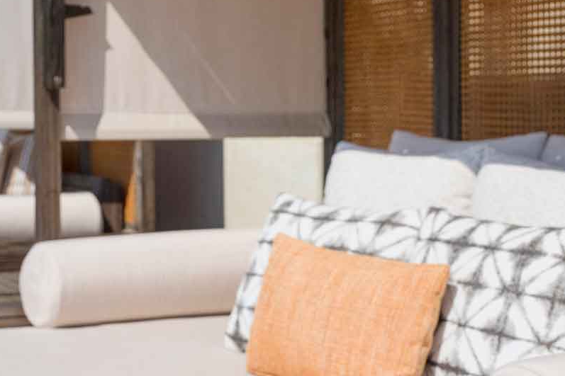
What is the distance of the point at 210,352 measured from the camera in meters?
3.24

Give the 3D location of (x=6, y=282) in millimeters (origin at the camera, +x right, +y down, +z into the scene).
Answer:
(-918, 312, 4424)

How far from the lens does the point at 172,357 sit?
317 centimetres

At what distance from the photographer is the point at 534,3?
374 centimetres

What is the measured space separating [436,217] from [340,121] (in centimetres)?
172

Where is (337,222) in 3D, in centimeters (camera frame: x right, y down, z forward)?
(13, 8, 313)

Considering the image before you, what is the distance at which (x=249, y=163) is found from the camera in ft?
20.8

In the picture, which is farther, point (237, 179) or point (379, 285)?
point (237, 179)

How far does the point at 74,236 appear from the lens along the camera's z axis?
19.5ft

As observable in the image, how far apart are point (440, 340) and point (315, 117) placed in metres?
2.04

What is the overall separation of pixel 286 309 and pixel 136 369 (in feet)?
1.39

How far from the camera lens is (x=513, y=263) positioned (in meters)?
2.62

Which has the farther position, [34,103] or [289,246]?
[34,103]

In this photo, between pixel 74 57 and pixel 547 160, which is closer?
pixel 547 160

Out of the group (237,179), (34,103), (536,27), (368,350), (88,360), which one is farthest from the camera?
(237,179)

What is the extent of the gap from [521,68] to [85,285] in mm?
1334

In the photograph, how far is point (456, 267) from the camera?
273cm

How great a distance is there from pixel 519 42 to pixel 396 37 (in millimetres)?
574

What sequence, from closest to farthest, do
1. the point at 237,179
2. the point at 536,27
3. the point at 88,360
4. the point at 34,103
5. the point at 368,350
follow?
the point at 368,350, the point at 88,360, the point at 536,27, the point at 34,103, the point at 237,179

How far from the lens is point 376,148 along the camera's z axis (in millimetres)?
4400

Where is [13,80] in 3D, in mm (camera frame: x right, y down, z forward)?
(-1069, -432, 5335)

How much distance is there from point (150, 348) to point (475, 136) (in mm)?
1222

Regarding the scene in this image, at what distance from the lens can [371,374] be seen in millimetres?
2621
